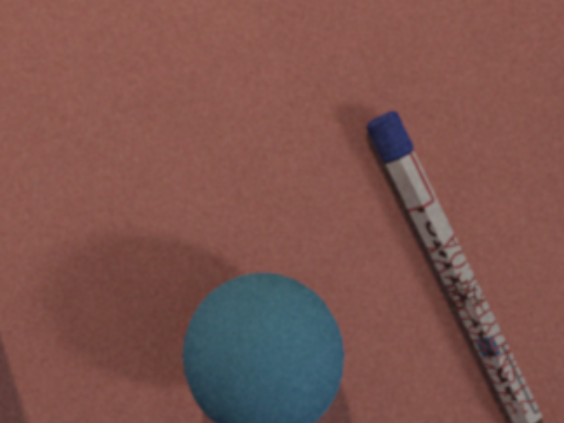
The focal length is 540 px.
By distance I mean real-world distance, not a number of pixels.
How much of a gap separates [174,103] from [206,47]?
0.064 feet

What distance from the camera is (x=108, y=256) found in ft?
0.501

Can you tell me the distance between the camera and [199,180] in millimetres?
160

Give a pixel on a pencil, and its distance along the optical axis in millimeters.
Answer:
[458,279], 177 millimeters

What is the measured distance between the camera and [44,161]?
0.479 ft

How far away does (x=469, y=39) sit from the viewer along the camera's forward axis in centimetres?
18.6

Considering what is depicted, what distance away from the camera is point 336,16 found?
17.1cm

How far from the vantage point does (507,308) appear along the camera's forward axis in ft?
0.642

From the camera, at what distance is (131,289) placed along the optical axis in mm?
155

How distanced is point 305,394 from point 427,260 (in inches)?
3.00

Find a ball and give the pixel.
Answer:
(263,355)

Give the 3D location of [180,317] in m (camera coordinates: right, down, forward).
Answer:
(-0.030, 0.032, 0.160)

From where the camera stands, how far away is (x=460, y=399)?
191 mm

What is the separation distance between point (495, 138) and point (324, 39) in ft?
0.228

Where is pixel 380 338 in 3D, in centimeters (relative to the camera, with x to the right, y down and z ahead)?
(3.2, 4.1, 18.1)
